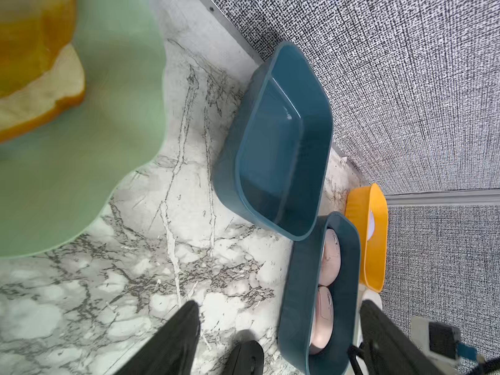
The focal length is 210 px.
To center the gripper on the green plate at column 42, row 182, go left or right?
Left.
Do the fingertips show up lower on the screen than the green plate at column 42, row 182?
Yes.
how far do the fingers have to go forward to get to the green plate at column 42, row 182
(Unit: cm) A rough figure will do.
About 6 centimeters, forward only.
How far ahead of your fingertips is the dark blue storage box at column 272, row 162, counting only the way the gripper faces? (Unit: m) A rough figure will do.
It's 0.26 meters.
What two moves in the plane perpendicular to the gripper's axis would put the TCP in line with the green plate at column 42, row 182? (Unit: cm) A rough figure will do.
Move 15 centimeters to the left and 3 centimeters up.
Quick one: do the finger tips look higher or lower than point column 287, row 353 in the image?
The finger tips are higher in the image.
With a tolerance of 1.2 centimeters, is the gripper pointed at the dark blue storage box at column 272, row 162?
No
